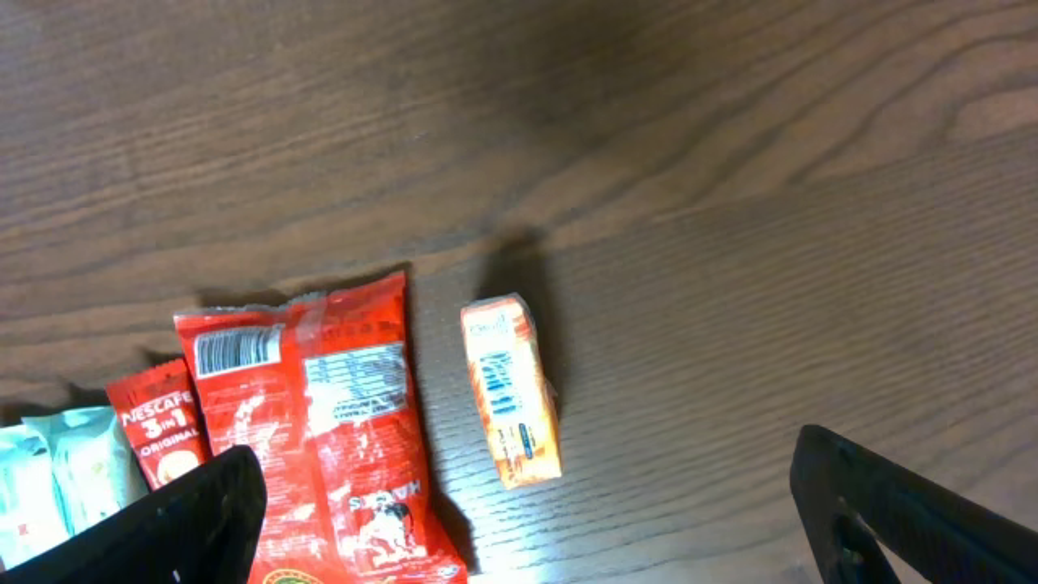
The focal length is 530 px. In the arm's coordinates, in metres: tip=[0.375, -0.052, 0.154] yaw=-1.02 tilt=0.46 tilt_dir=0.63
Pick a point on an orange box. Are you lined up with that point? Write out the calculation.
Orange box: pixel (506, 375)
Spot straight below the gripper: (525, 387)
Offset right in the image ≈ -0.007 m
Offset up in the image ≈ 0.004 m
Image right, in the arm's axes = (cos(yaw), sin(yaw)) = (cos(-1.02), sin(-1.02)) = (0.523, -0.852)
Image up, in the arm's axes = (-sin(yaw), cos(yaw)) = (0.852, 0.523)
Move = offset right × image right + offset up × image up = -0.007 × (0.523, -0.852) + 0.004 × (0.852, 0.523) = (0.000, 0.008) m
Target = tip + move = (0.375, -0.052) + (0.000, 0.008) = (0.375, -0.044) m
Length of the move = √(0.000² + 0.008²) = 0.008 m
Lined up (within 0.02 m)? 0.008 < 0.02, so yes
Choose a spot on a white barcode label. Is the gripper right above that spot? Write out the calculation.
White barcode label: pixel (235, 349)
Spot straight below the gripper: (525, 387)
Offset right in the image ≈ -0.130 m
Offset up in the image ≈ 0.012 m
Image right, in the arm's axes = (cos(yaw), sin(yaw)) = (cos(-1.02), sin(-1.02)) = (0.523, -0.852)
Image up, in the arm's axes = (-sin(yaw), cos(yaw)) = (0.852, 0.523)
Move = offset right × image right + offset up × image up = -0.130 × (0.523, -0.852) + 0.012 × (0.852, 0.523) = (-0.058, 0.117) m
Target = tip + move = (0.375, -0.052) + (-0.058, 0.117) = (0.317, 0.065) m
Length of the move = √((-0.058)² + 0.117²) = 0.131 m
Lined up (within 0.02 m)? 0.131 ≥ 0.02, so no
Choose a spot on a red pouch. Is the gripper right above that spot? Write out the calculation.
Red pouch: pixel (150, 396)
Spot straight below the gripper: (525, 387)
Offset right in the image ≈ -0.174 m
Offset up in the image ≈ -0.012 m
Image right, in the arm's axes = (cos(yaw), sin(yaw)) = (cos(-1.02), sin(-1.02)) = (0.523, -0.852)
Image up, in the arm's axes = (-sin(yaw), cos(yaw)) = (0.852, 0.523)
Move = offset right × image right + offset up × image up = -0.174 × (0.523, -0.852) + (-0.012) × (0.852, 0.523) = (-0.101, 0.142) m
Target = tip + move = (0.375, -0.052) + (-0.101, 0.142) = (0.274, 0.090) m
Length of the move = √((-0.101)² + 0.142²) = 0.174 m
Lined up (within 0.02 m)? 0.174 ≥ 0.02, so no
